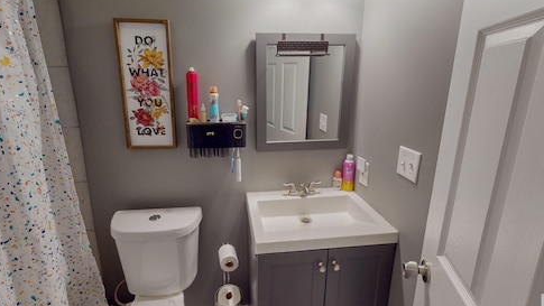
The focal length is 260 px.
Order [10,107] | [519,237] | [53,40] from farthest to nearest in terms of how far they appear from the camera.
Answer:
[53,40], [10,107], [519,237]

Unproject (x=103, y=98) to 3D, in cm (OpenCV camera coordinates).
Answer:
(-87, -28, 126)

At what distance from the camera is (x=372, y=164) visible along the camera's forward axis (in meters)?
1.37

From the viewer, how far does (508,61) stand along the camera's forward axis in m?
0.52

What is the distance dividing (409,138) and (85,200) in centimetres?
161

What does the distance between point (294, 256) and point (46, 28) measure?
152 cm

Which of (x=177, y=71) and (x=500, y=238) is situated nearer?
(x=500, y=238)

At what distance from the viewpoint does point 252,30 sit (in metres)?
1.31

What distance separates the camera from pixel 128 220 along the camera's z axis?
1282 mm

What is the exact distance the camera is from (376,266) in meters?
1.24

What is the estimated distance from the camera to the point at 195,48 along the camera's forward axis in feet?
4.19

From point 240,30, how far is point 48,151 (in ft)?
3.32

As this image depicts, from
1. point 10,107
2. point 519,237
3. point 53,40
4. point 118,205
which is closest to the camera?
point 519,237

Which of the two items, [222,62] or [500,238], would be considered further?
[222,62]

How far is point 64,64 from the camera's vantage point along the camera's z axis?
1.17 m

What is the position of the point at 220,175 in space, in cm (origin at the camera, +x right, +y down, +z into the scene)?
(-30, 13, 147)

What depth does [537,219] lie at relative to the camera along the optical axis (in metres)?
0.45

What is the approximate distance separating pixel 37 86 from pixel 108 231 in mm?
876

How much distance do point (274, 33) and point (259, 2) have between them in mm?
163

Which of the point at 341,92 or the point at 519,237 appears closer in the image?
the point at 519,237

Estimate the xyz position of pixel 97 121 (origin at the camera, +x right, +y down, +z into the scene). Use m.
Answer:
(-0.91, -0.16, 1.29)

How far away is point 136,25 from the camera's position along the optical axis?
1.19 m

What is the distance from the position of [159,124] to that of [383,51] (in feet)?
3.80
